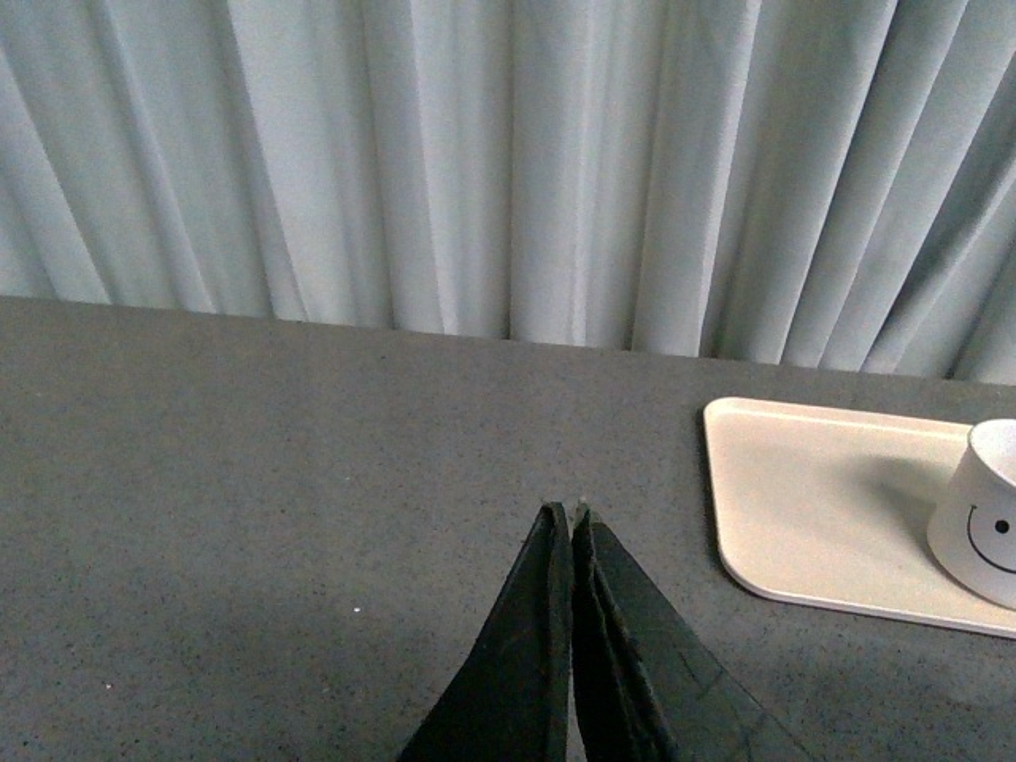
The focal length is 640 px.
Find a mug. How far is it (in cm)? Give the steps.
Location: (988, 516)
Edge pixels: (971, 429), (971, 591)
Size in pixels = 591 - 429 = 162 px
Actual size ≈ 10.3 cm
Depth = focal length × actual size / size in pixels = 640 × 10.3 / 162 = 40.7 cm
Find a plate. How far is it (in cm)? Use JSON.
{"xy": [808, 510], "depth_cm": 47.1}
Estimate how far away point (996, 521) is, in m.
0.373
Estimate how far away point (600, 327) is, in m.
0.711
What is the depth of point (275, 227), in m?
0.658
